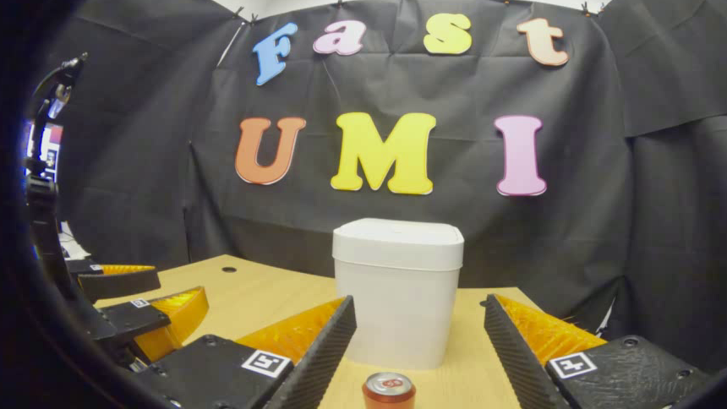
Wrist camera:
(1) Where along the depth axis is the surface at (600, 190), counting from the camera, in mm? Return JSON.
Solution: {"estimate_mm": 650}
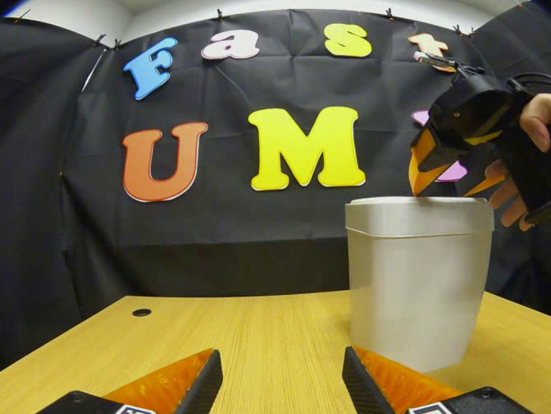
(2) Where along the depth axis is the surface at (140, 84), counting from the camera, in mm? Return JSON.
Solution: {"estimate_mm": 773}
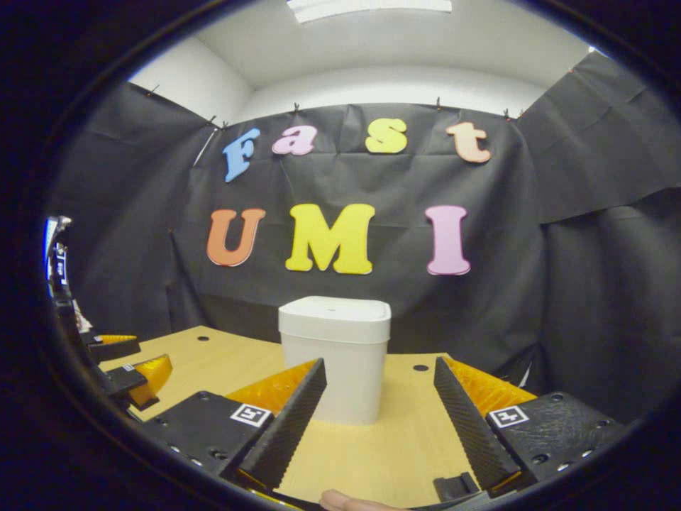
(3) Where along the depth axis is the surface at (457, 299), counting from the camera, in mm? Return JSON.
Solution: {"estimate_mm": 775}
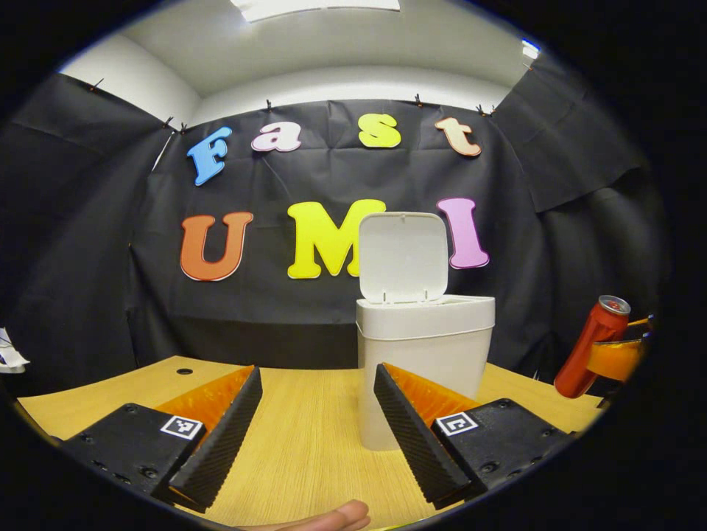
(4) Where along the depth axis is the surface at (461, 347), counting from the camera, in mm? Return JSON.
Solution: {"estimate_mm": 243}
